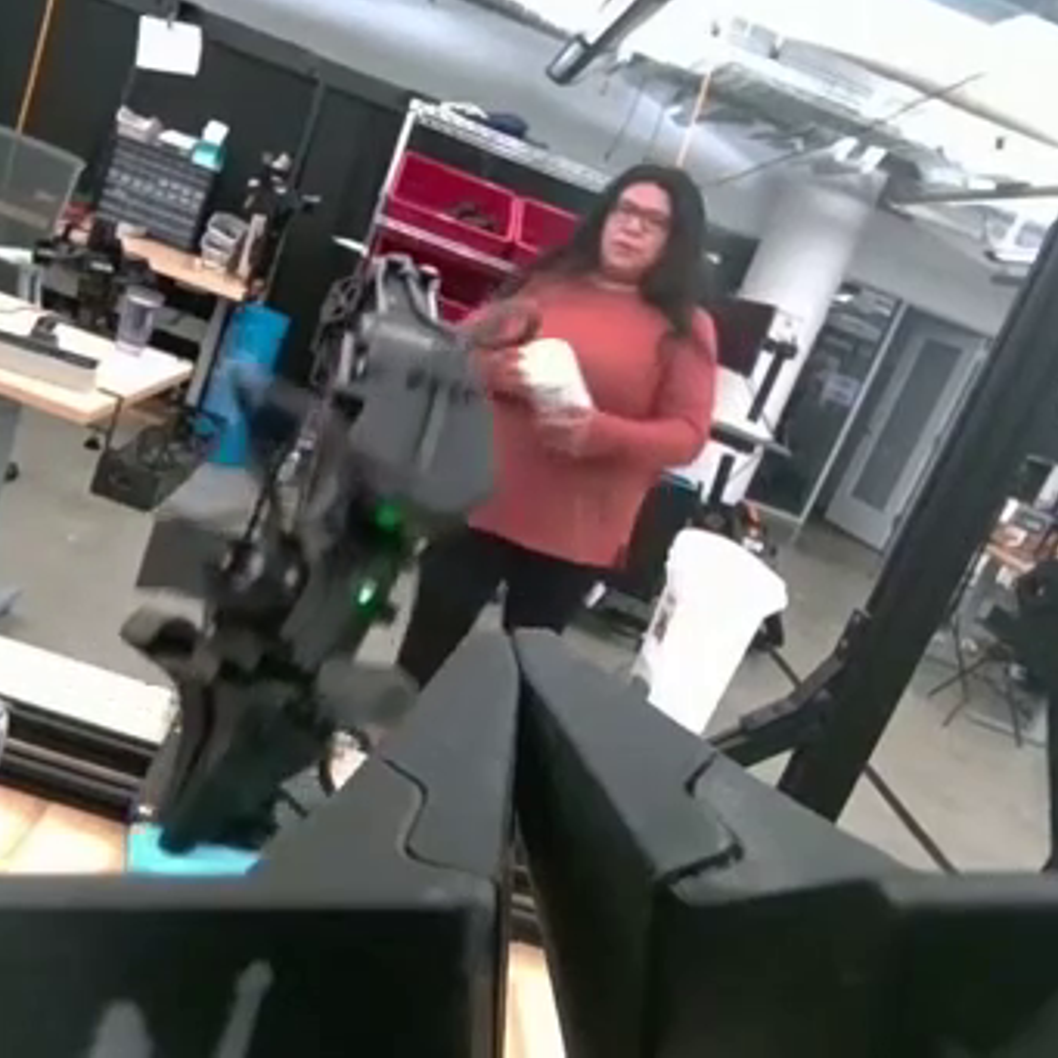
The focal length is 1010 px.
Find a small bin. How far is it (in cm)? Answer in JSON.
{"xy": [442, 193], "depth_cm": 426.9}
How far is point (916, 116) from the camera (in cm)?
469.0
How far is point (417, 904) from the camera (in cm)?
3.5
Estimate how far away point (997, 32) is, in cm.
374.6
